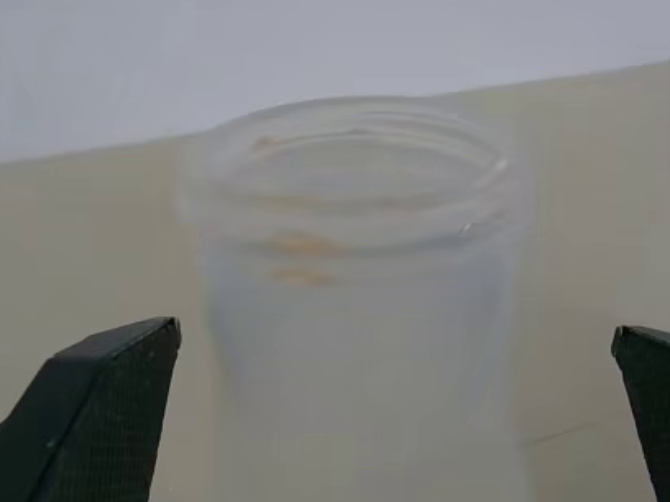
camera range to point (71, 497)	6.2 centimeters
point (125, 494) to point (71, 497) dist	1.3 centimeters
point (125, 494) z distance from camera	7.4 centimeters
point (12, 453) depth estimate	6.1 centimeters
foreground pick, point (155, 415) vs point (36, 409)	point (36, 409)
range to point (104, 473)	6.9 centimeters
d(point (12, 453), point (155, 415))	2.8 centimeters
